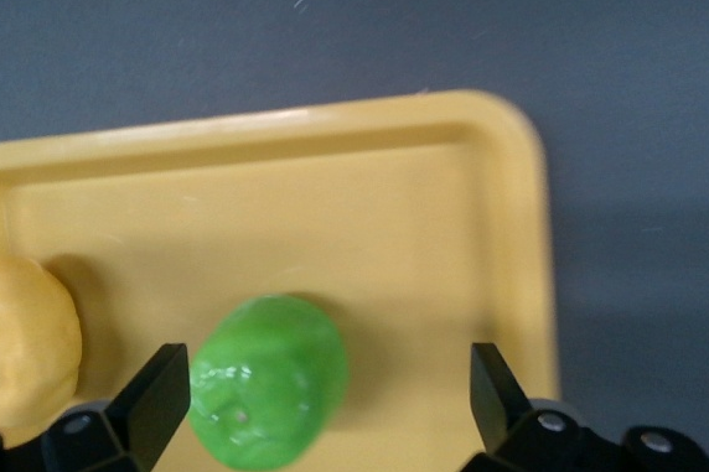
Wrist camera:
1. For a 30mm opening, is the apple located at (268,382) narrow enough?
no
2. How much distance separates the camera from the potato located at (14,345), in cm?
Its depth is about 23.6cm.
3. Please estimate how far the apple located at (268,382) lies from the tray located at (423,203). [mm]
Just about 116mm.
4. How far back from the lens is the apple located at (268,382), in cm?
It's about 20.1cm away.
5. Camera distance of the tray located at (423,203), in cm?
I'd say 25.3cm.
